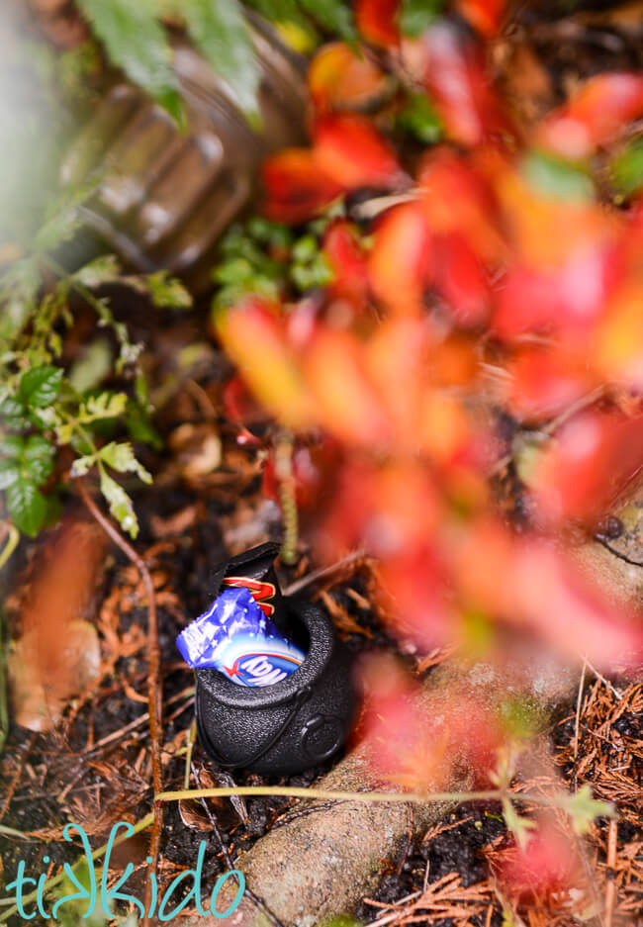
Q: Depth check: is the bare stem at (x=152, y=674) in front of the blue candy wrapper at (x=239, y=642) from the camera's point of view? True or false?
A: False
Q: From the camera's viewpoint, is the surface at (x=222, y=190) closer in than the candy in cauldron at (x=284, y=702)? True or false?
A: False
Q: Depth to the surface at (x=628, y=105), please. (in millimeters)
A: 386 millimeters
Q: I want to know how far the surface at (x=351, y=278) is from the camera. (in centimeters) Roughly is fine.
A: 41 centimeters
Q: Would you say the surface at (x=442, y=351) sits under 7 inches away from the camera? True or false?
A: False
